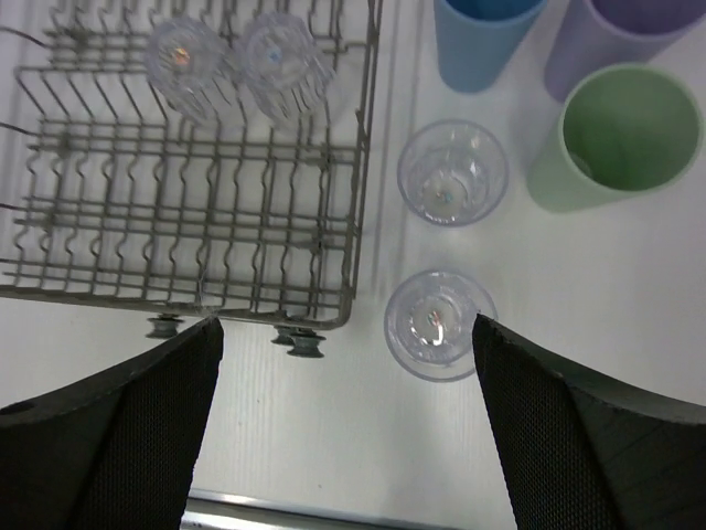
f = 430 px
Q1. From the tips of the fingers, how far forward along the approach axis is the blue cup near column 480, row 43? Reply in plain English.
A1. About 248 mm.

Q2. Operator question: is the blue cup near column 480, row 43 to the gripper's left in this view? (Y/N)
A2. N.

